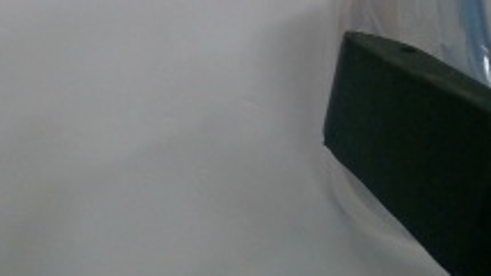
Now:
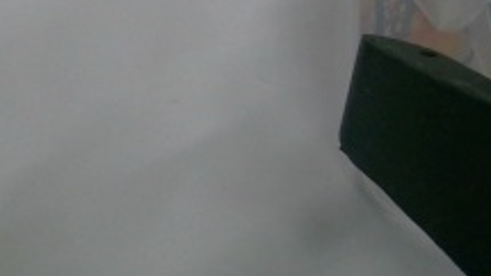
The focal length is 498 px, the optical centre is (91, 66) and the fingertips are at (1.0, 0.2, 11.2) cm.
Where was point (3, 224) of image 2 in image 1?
[7, 229]
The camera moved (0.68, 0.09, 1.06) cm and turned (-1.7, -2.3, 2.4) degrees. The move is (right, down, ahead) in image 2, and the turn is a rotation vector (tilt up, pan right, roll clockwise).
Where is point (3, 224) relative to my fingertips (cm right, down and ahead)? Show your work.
Match in image 1: (7, 229)
Lens distortion: small
Without the rotation = (7, 229) rotated by (1.7, 2.3, -2.4) degrees = (35, 215)
Shift in x = 35 - 3 = 32 px
Pixels from centre = 35 - 91 = -56 px
Depth = (focal length * move right - pixels from centre * move ahead) / shift = (498 * 0.68 - (-56) * 1.06) / 32 = (338.64 - (-59.36)) / 32 = 398 / 32 = 12.4 cm
Right of the camera = (x - centre x) * depth / focal length = (3 - 91) * 12.4 / 498 = -2.2 cm
Down from the camera = (y - centre y) * depth / focal length = (224 - 66) * 12.4 / 498 = 3.9 cm
Offset = (right, down, depth) - fingertips = (-2.2, 3.9, 12.4) - (1.0, 0.2, 11.2) = (-3.2, 3.7, 1.2) cm
Would the fingertips close on that exact spot? no
